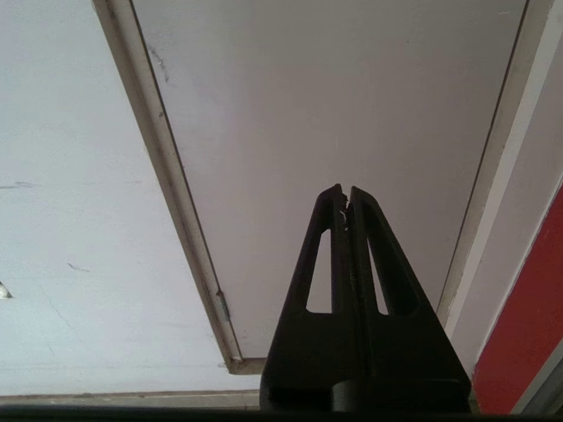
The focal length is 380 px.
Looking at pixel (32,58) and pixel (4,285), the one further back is pixel (4,285).
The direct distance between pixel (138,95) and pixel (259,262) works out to 396 mm.
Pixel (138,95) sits 571 mm from the camera.
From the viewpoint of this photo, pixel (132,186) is 655 mm away.
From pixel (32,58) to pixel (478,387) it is 1142 mm.
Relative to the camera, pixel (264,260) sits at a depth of 798 mm.
